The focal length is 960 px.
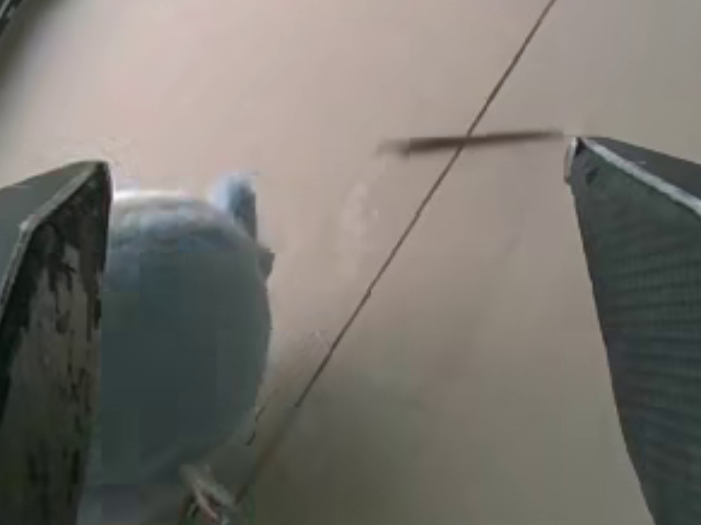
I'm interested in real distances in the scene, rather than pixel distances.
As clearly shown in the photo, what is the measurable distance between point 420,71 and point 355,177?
0.074 metres

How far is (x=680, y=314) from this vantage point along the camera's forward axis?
0.082 metres

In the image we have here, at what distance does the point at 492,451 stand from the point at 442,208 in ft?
0.298

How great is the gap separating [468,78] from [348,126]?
0.195 feet

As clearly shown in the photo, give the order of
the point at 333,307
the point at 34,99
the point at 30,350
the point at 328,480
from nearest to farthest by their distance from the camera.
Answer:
the point at 30,350 → the point at 328,480 → the point at 333,307 → the point at 34,99

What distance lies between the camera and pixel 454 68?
1.207 ft

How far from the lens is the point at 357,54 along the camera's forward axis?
1.218 ft

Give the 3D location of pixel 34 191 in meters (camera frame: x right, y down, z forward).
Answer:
(-0.029, -0.006, 0.086)

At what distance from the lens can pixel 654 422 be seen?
90 mm

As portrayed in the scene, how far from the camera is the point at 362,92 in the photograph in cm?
35.0

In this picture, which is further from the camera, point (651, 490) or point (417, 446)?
point (417, 446)

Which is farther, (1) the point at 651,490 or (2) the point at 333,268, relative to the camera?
(2) the point at 333,268

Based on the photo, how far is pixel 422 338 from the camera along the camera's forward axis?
265 mm

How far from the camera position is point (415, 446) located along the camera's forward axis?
23.7 cm

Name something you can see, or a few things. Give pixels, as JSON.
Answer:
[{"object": "fish charm", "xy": [169, 333]}]

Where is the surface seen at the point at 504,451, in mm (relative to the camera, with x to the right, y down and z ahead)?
(36, 44, 240)

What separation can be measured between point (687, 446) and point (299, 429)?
162mm

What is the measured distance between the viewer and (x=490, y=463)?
0.236m
